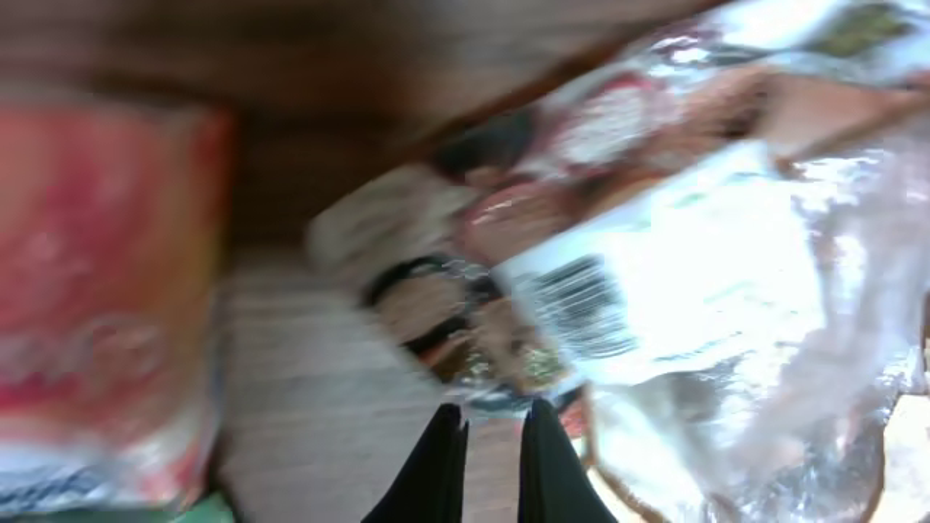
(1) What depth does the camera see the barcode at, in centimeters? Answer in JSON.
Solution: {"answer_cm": 8.2}
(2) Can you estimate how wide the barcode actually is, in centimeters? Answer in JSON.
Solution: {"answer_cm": 1.4}
